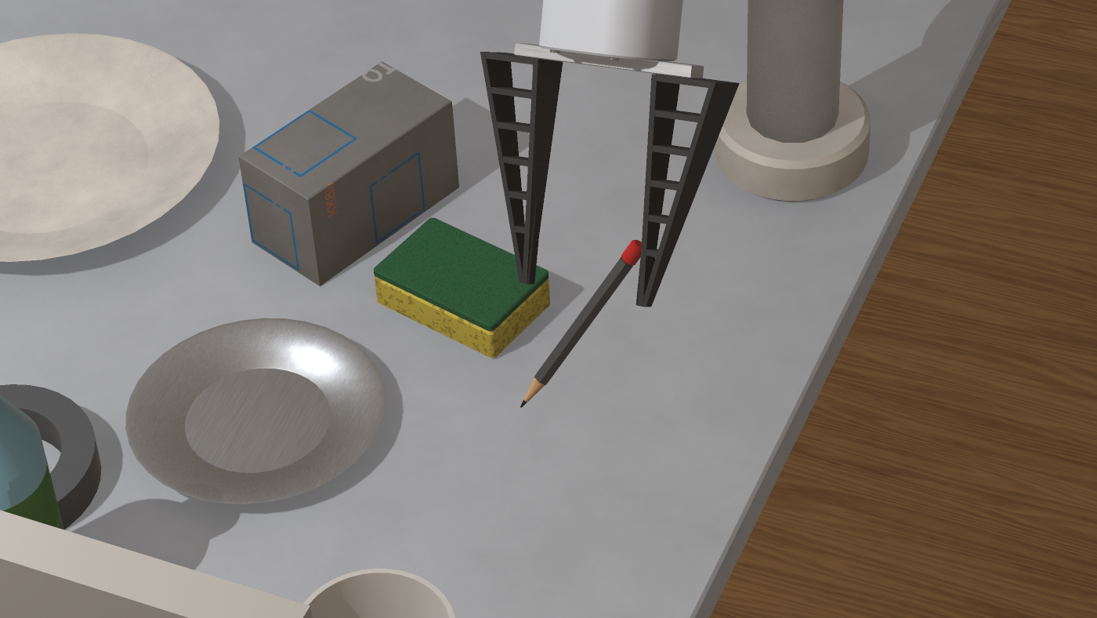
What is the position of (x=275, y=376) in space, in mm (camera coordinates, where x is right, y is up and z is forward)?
(-168, -41, 1646)

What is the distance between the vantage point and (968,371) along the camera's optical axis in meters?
2.857

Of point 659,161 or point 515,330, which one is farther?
point 515,330

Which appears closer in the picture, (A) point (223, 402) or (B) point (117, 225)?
(A) point (223, 402)

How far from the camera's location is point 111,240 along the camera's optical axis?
171.3 centimetres

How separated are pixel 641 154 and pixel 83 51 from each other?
400 millimetres

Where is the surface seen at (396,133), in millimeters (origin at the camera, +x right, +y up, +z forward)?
(-96, 111, 1701)

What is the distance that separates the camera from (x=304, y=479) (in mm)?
1570

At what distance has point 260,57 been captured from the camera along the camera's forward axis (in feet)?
6.186

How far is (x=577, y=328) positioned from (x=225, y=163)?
0.591m

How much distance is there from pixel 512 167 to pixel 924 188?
6.036 feet

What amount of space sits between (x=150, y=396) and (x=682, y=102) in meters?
0.437

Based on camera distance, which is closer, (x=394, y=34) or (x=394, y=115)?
(x=394, y=115)

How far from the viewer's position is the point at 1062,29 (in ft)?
10.763

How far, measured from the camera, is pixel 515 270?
1668 millimetres

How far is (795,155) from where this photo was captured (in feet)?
5.676

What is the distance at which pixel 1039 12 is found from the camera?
330.7 cm
